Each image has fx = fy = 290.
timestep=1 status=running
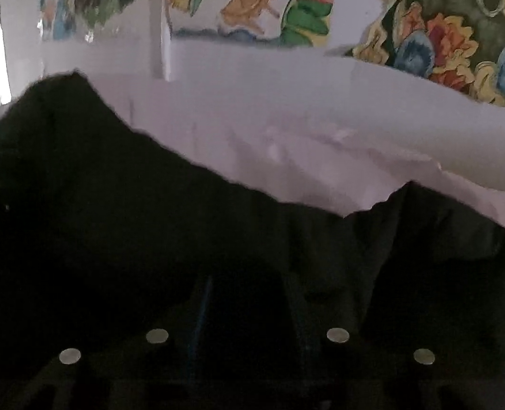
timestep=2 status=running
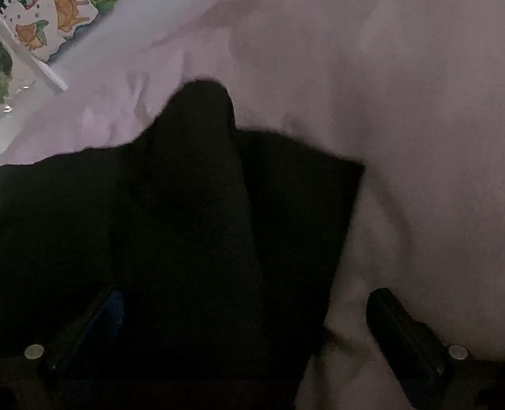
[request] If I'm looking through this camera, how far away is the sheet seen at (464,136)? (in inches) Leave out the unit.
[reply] 3.2
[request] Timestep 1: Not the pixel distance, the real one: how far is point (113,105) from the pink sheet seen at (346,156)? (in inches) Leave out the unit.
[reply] 10.6
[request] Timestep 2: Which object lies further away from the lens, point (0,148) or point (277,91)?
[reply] point (0,148)
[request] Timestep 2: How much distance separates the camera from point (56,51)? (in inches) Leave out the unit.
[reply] 16.5
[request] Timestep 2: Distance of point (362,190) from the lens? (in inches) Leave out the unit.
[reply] 4.2
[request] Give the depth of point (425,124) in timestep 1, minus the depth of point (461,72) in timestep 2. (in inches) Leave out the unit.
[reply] 9.1
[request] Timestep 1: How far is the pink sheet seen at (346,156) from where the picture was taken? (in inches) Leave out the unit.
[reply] 11.2
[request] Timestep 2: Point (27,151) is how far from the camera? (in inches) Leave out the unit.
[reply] 14.1
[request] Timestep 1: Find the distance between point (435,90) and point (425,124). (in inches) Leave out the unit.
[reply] 1.9
